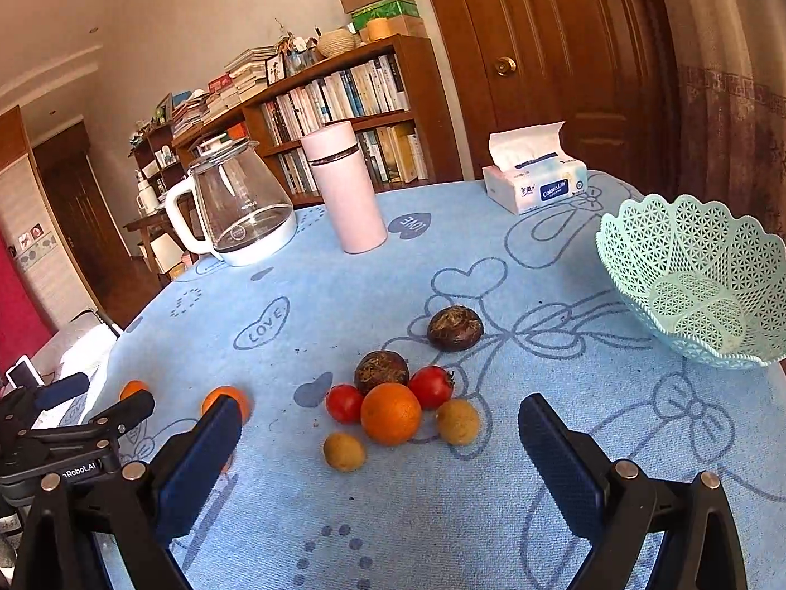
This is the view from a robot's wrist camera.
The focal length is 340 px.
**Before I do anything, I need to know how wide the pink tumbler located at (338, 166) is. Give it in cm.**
Something like 6.2 centimeters.

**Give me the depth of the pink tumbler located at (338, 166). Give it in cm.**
Depth: 37.8 centimeters.

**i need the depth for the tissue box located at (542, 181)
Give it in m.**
Somewhere near 0.385 meters.

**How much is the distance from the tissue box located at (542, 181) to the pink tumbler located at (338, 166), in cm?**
Around 25.8 centimeters, point to point.

